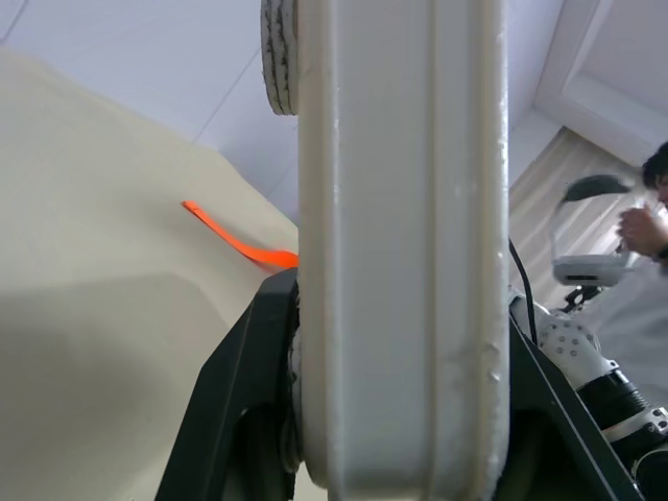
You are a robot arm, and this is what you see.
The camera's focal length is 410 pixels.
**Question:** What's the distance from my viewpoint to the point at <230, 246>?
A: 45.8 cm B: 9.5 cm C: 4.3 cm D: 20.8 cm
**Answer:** A

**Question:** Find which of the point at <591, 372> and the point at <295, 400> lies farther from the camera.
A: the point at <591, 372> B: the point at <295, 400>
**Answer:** A

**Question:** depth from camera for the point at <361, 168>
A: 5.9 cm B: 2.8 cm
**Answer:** A

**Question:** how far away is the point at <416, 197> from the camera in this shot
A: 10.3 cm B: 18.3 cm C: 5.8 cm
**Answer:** C

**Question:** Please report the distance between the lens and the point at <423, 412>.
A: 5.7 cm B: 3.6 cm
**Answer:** A

